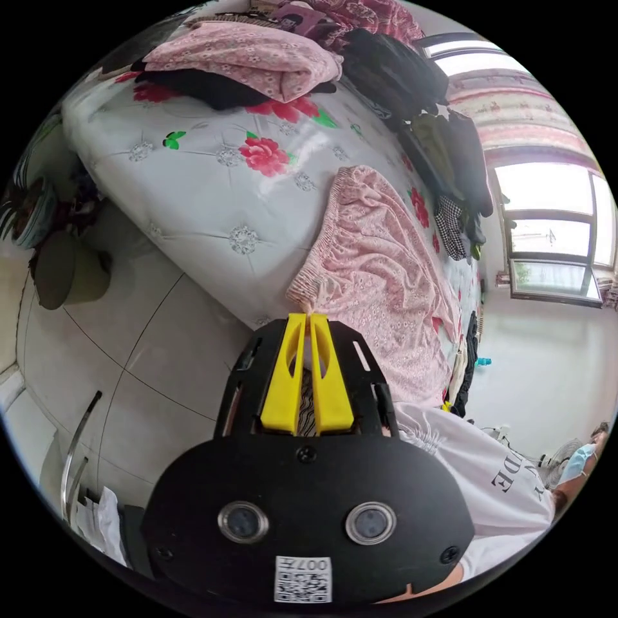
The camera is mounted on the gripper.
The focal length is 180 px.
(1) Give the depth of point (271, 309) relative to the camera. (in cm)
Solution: ~22.9 centimetres
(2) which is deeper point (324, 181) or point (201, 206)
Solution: Point (324, 181)
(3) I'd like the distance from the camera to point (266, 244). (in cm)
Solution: ~20.6 centimetres
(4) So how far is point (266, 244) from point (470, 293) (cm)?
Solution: ~162.4 centimetres
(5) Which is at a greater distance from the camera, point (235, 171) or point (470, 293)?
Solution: Point (470, 293)
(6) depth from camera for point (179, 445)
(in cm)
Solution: ~75.5 centimetres
